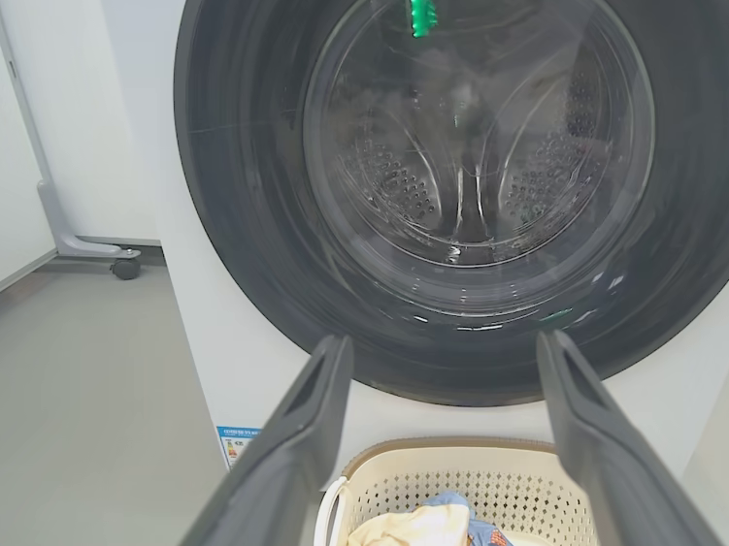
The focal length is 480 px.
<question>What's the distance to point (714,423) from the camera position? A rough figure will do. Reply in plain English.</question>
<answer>It's about 69 centimeters away.</answer>
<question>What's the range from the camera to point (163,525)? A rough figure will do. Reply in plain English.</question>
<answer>It's about 62 centimeters away.</answer>
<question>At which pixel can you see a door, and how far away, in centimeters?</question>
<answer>(716,116), 33 centimeters</answer>
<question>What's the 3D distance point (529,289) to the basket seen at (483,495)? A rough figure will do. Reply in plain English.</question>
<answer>It's about 26 centimeters.</answer>
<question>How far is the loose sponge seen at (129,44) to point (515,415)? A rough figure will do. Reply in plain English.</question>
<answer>I'd need a view that shows the loose sponge, and this one doesn't.</answer>
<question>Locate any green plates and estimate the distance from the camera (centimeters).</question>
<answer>I can't find the green plates in this picture.</answer>
